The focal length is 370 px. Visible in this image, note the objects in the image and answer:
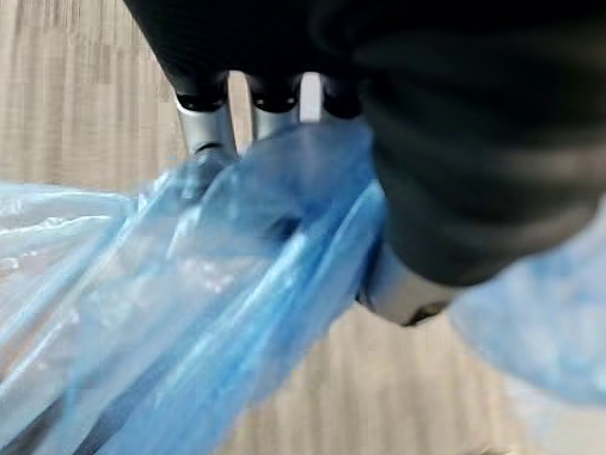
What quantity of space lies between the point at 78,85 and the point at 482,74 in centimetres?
74.8

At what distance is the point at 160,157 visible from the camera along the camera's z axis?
2.284 ft

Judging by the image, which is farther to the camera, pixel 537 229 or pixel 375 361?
pixel 375 361

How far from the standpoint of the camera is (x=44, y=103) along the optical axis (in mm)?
616

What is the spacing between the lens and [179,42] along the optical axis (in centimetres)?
8.4

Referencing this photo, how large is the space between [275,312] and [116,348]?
0.257 feet

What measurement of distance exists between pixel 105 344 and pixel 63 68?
2.146 ft

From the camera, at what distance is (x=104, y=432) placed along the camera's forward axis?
13.6cm

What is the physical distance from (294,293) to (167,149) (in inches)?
26.34

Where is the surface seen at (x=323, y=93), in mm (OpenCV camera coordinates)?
(6, -39, 110)

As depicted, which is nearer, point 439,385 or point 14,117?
point 14,117

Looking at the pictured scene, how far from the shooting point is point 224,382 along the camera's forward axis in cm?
11.1

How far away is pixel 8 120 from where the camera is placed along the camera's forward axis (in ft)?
1.910

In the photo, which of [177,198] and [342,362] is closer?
[177,198]

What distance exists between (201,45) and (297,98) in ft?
0.151

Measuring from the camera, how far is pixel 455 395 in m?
0.813

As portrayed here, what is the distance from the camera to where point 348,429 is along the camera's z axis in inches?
28.66

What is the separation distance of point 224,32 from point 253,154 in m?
0.064

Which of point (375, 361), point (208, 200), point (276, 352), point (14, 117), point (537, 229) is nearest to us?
point (537, 229)

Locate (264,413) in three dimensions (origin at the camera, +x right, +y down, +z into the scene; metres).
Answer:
(-0.064, 0.318, 0.638)

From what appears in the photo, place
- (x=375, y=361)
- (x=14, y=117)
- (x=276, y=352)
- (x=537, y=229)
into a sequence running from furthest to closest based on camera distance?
(x=375, y=361)
(x=14, y=117)
(x=276, y=352)
(x=537, y=229)

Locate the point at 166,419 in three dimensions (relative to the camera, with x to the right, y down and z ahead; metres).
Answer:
(-0.043, 0.061, 0.121)

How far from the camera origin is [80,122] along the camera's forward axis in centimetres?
63.6
